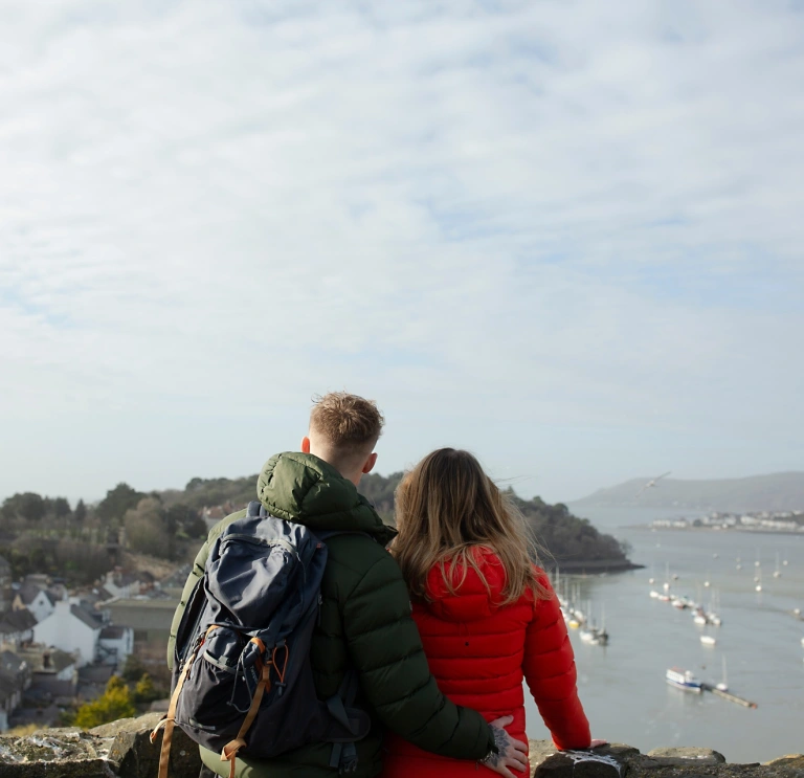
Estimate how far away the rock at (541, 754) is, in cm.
224.0
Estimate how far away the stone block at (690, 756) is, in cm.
221.0
